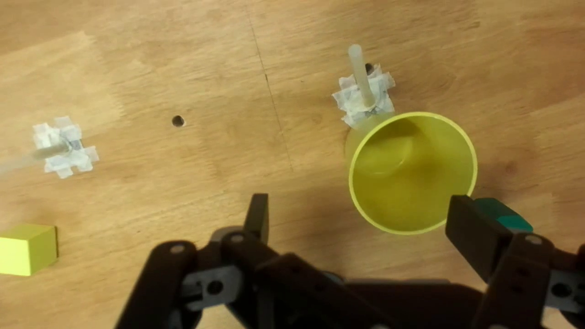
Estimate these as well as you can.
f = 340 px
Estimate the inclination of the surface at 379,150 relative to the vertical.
About 89°
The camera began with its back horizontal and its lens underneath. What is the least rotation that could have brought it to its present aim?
About 16°
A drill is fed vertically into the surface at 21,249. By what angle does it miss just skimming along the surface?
About 88°
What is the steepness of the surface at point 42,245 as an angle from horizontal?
About 80°
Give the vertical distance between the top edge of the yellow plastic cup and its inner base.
About 79 millimetres
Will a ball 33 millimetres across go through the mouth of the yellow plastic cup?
Yes
